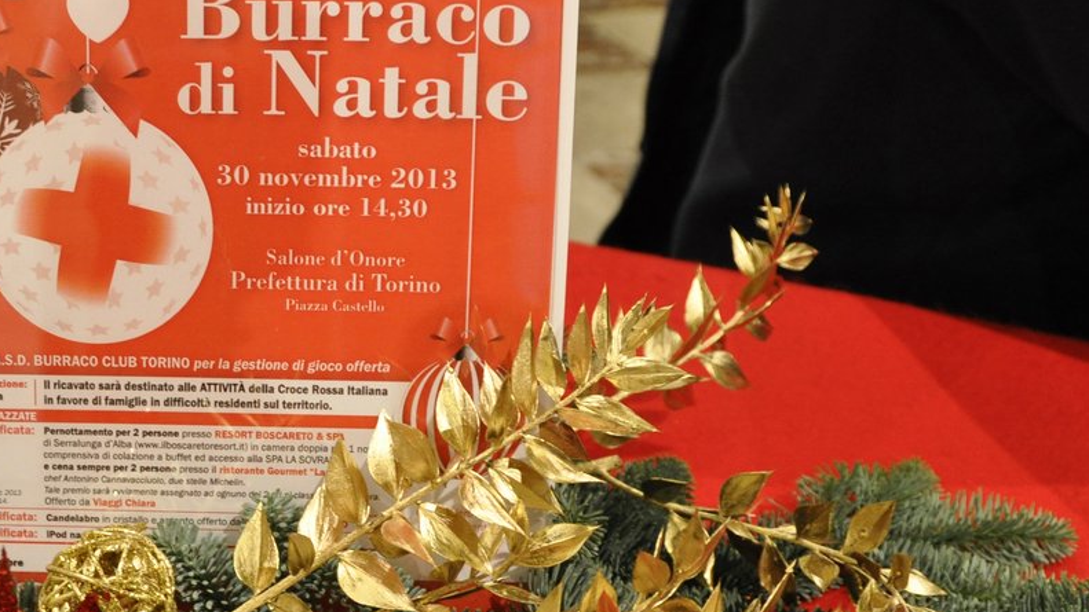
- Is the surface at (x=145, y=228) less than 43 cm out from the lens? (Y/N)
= N
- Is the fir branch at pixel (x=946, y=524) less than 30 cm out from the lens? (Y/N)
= N
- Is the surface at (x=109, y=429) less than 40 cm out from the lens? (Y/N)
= N
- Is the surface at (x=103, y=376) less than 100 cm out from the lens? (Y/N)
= Y
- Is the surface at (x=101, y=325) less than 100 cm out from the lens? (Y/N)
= Y
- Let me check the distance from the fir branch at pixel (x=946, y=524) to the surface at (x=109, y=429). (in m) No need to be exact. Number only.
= 0.30
